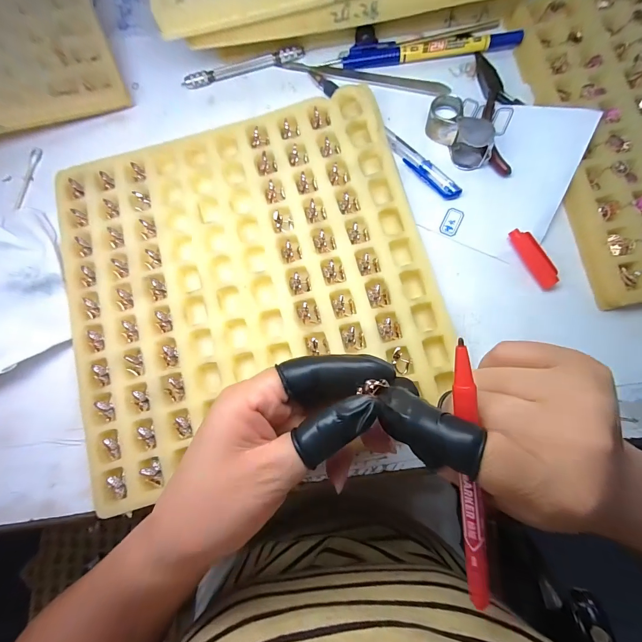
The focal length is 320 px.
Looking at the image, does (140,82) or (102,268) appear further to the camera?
(140,82)

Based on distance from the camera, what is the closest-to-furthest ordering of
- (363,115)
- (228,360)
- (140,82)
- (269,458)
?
(269,458), (228,360), (363,115), (140,82)

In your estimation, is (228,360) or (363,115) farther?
(363,115)

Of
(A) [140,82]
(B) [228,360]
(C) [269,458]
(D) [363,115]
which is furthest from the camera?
(A) [140,82]

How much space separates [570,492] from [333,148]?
0.805 feet

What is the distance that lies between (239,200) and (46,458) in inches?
9.13

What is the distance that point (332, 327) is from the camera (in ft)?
0.73

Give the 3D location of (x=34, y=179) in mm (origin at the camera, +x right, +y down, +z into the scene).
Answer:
(-244, -120, 276)

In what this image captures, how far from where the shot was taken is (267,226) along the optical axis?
0.24m

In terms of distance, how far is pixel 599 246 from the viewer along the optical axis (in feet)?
0.74

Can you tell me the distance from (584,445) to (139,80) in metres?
0.40

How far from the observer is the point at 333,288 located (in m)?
0.23

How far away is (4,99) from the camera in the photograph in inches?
9.79

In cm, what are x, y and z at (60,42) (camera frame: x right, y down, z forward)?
(-20.9, -22.4, 26.1)

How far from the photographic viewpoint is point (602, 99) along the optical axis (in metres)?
0.24

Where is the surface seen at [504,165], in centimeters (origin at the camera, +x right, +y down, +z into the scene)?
(13.7, -11.6, 24.3)

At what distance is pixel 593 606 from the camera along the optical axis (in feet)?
1.18

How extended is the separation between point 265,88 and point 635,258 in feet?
1.02

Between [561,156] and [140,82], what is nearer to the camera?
[561,156]

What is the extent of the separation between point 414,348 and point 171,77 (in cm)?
31.3

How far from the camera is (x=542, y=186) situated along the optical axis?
0.792 feet

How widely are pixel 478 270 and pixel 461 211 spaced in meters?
0.05

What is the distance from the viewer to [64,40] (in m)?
0.26
